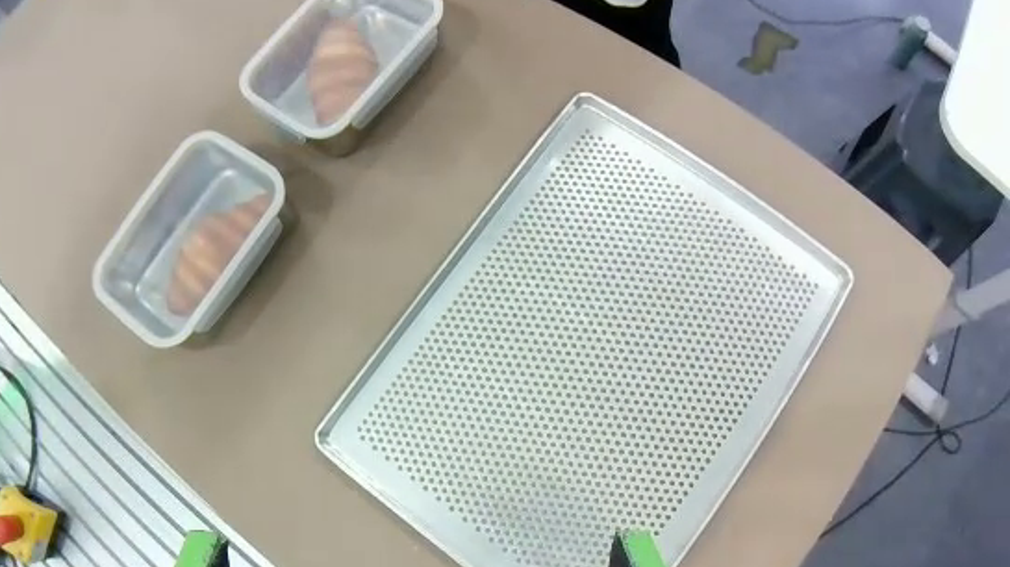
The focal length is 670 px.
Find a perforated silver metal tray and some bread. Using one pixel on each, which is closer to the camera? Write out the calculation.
Perforated silver metal tray: pixel (605, 351), depth ≈ 54.7 cm
Bread: pixel (345, 65), depth ≈ 64.1 cm
Compare the depths: 54.7 < 64.1
Answer: perforated silver metal tray
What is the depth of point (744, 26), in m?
1.488
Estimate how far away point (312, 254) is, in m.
0.611
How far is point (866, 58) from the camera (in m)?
1.404
